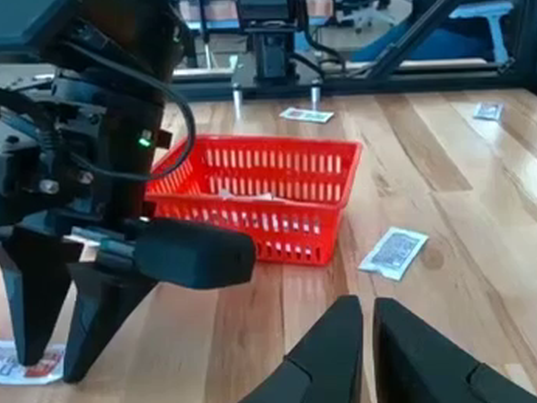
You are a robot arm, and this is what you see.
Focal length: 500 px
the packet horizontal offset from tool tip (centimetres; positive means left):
19.9
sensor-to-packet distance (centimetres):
28.9
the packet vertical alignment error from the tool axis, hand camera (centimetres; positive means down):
11.3
